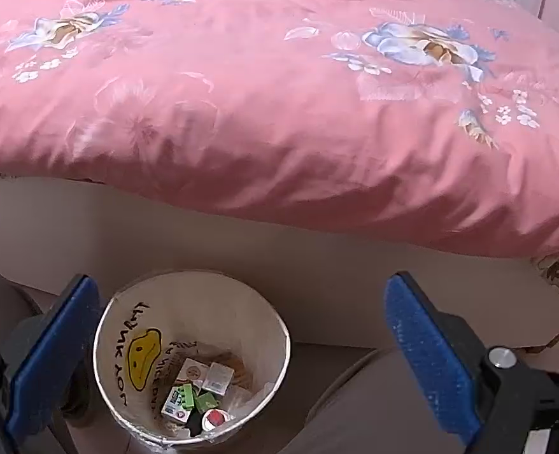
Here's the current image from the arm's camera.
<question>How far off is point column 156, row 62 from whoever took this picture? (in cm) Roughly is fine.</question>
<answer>38 cm</answer>
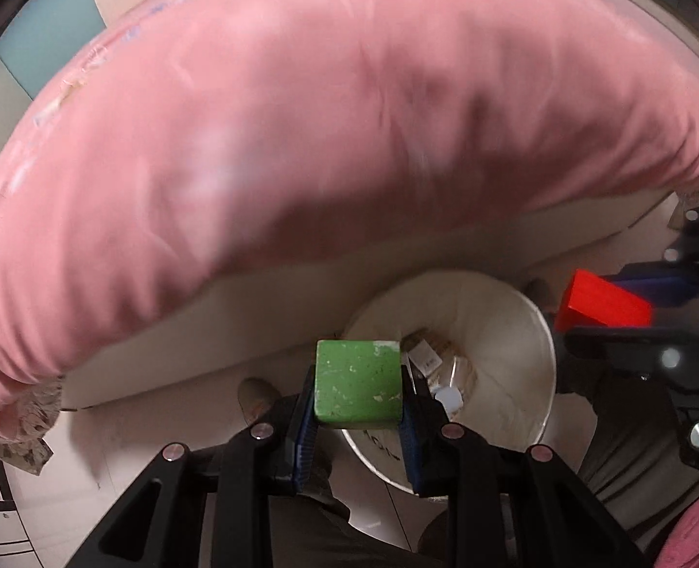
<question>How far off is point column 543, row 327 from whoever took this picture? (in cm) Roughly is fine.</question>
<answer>28 cm</answer>
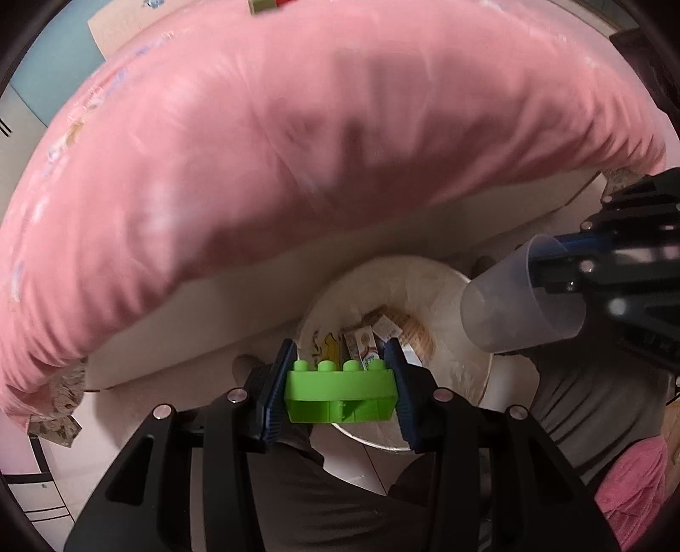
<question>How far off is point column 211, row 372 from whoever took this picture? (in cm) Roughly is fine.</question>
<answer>58 cm</answer>
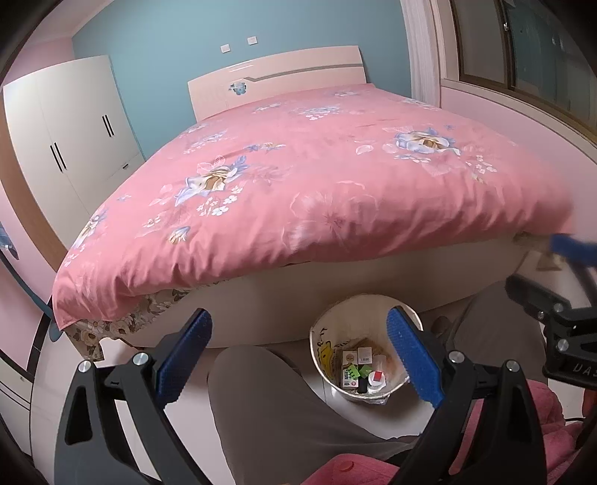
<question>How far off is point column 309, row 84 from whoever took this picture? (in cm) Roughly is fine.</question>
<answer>184 cm</answer>
